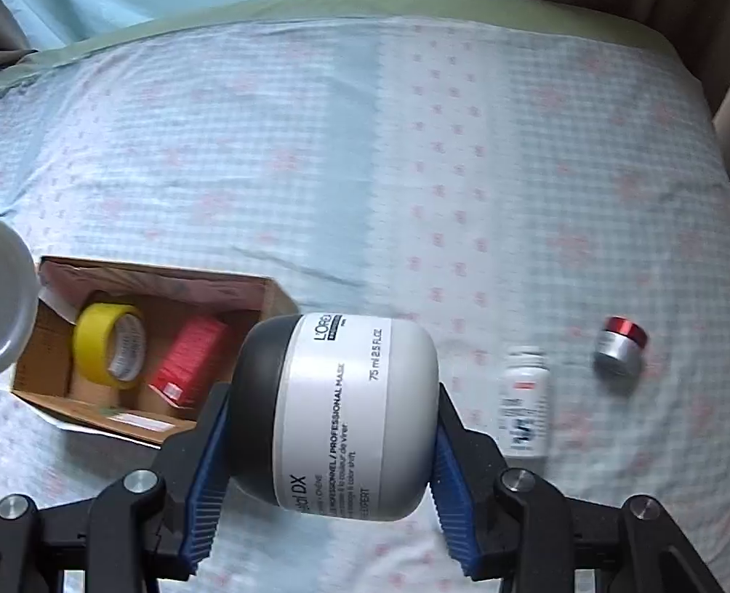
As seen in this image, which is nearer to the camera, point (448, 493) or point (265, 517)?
point (448, 493)

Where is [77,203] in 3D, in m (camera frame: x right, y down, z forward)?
(-0.418, -0.136, 0.546)

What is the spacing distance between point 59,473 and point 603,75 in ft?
2.905

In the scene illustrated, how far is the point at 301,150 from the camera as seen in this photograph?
1.698 ft

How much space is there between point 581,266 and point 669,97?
12.79 inches

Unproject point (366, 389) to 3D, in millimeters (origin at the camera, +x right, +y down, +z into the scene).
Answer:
(1, 20, 95)

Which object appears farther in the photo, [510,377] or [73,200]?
[73,200]

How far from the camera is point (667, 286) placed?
41.4 cm

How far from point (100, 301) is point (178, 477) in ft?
1.660

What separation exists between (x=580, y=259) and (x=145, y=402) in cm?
50.2

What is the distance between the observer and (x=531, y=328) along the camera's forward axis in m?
0.429

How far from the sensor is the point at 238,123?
1.781 ft

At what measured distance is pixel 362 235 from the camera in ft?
1.567

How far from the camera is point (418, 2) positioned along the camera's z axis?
1.856ft

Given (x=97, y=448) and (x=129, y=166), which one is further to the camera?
(x=129, y=166)

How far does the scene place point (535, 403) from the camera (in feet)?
1.214

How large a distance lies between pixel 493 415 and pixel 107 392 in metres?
0.430

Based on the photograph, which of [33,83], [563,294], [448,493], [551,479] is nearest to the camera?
[448,493]

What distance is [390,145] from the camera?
504 mm

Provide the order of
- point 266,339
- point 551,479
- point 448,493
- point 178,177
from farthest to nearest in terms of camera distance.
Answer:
point 178,177 > point 551,479 > point 266,339 > point 448,493

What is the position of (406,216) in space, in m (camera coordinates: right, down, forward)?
(0.046, -0.085, 0.477)

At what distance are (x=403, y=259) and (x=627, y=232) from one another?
260 millimetres

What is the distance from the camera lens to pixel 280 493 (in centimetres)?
9.5
